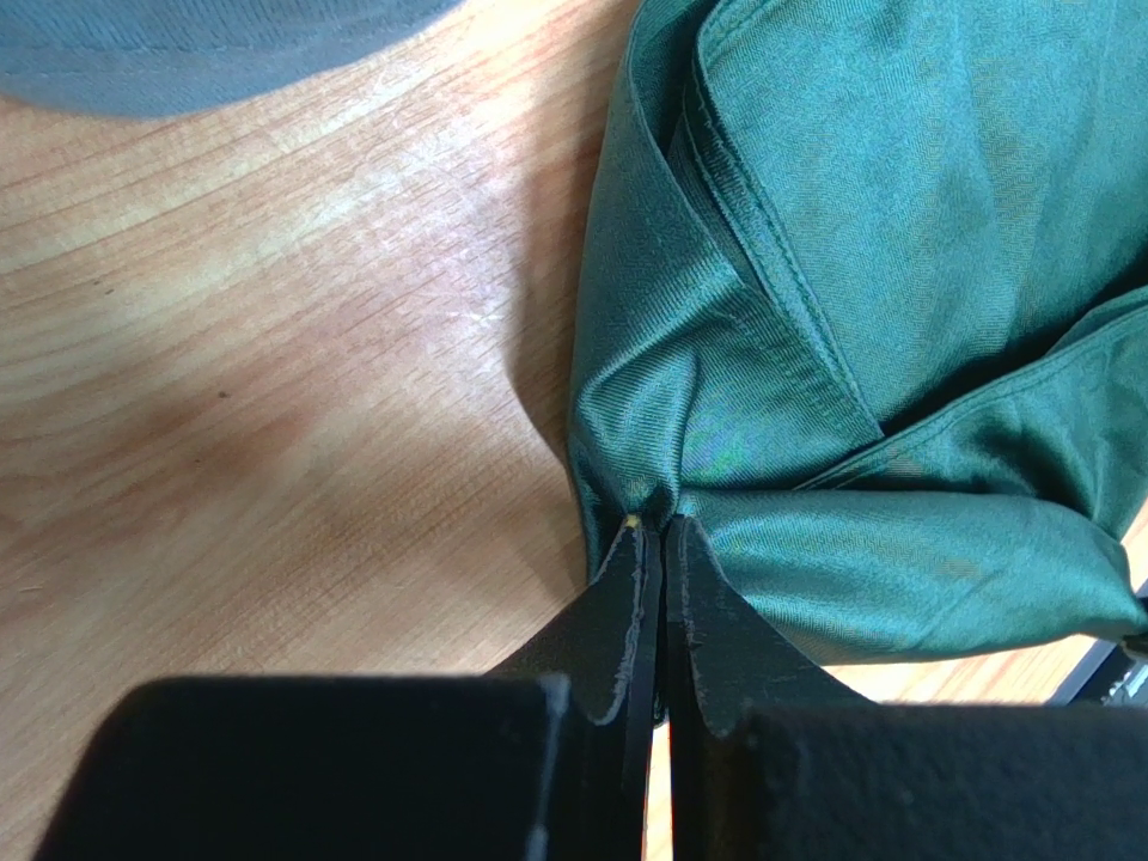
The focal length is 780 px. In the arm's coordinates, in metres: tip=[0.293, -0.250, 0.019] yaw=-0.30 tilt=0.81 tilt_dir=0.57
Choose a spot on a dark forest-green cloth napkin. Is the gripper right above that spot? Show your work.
Dark forest-green cloth napkin: pixel (941, 205)
Where the gripper would land: (631, 516)
Gap right in the picture: about 0.089 m
Gap up in the picture: about 0.062 m
Picture right, in the arm's axes = (cos(yaw), sin(yaw)) = (cos(-0.30), sin(-0.30)) = (0.955, -0.296)
Picture up, in the arm's axes = (-sin(yaw), cos(yaw)) = (0.296, 0.955)
Move = gap right * picture right + gap up * picture up = 0.089 * (0.955, -0.296) + 0.062 * (0.296, 0.955) = (0.103, 0.033) m
Target = tip + move = (0.293, -0.250) + (0.103, 0.033) = (0.396, -0.217) m
Length of the move = sqrt(0.103^2 + 0.033^2) = 0.108 m
Lined up (within 0.02 m)? 0.108 >= 0.02, so no
